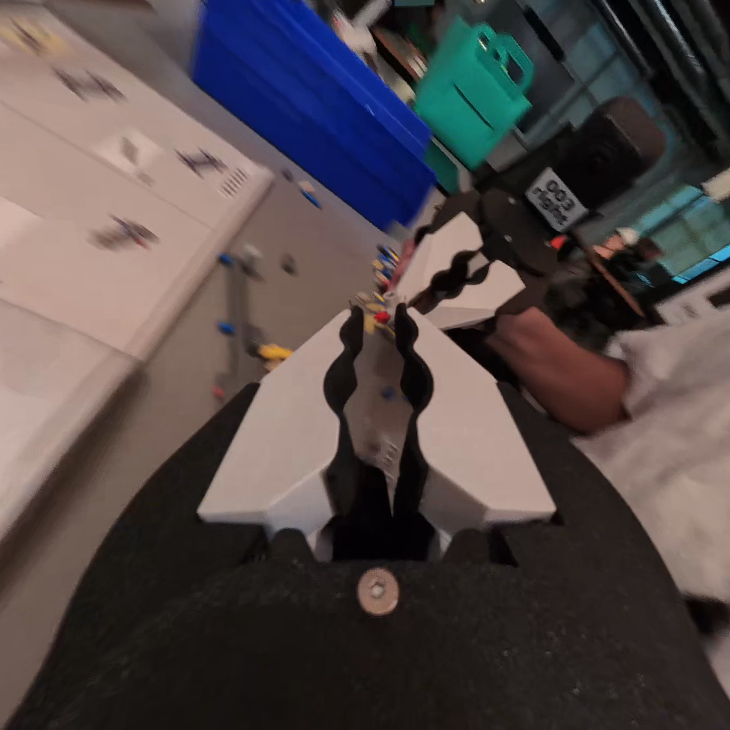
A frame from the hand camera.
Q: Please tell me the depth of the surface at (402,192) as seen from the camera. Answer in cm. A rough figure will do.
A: 41 cm.
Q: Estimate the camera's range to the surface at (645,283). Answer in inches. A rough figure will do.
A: 123 in.
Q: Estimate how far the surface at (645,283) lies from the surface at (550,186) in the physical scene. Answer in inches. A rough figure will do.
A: 156 in.
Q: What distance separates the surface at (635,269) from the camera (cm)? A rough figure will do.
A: 303 cm.
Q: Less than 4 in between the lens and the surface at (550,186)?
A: No.
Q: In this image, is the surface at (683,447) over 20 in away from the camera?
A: No.
